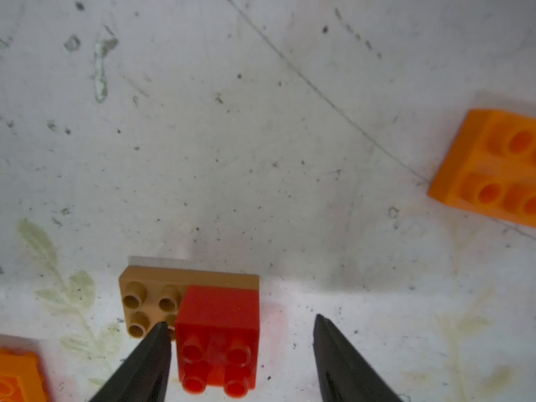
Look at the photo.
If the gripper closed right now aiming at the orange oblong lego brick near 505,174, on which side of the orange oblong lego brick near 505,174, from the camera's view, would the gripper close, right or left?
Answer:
Left
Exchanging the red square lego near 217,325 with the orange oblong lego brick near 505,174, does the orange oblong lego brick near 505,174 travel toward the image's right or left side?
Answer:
Left
